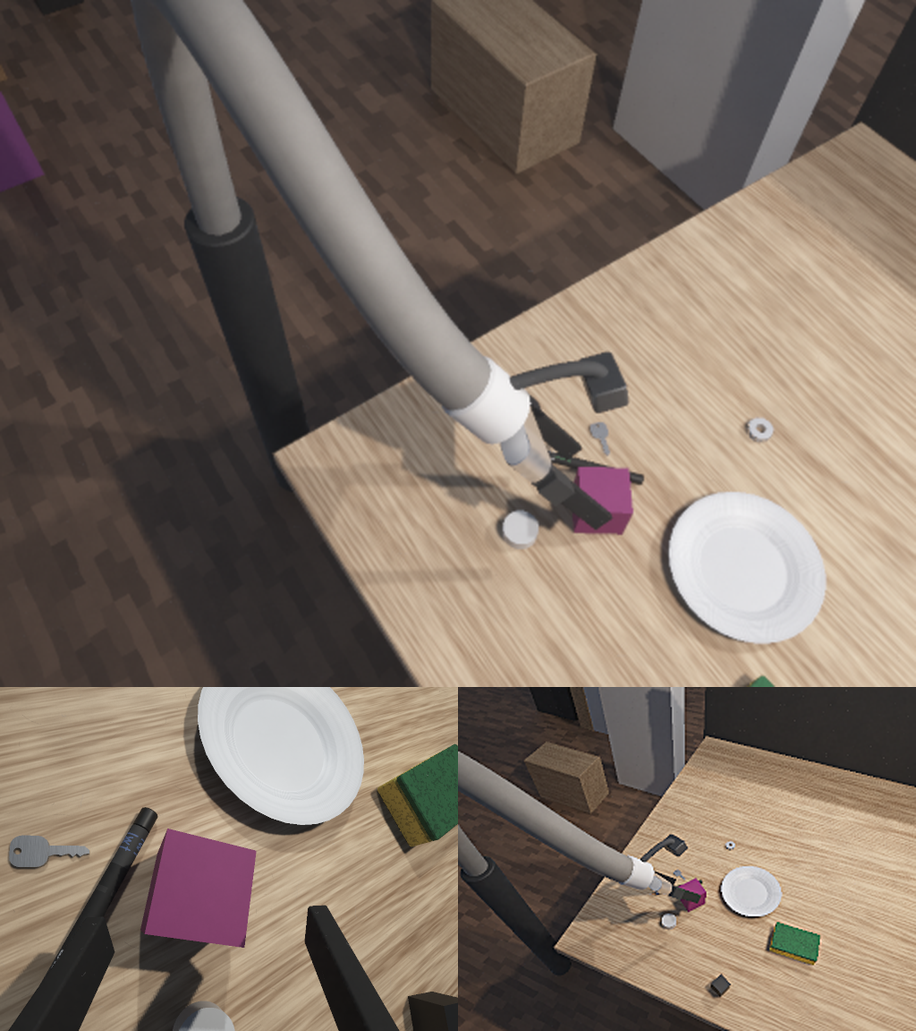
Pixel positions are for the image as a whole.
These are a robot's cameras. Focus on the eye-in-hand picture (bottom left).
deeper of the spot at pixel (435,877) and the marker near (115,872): The spot at pixel (435,877).
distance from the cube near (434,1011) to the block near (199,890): 21.9 cm.
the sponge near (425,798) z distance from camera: 25.6 cm.
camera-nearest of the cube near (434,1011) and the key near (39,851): The key.
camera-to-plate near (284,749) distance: 24.4 cm.
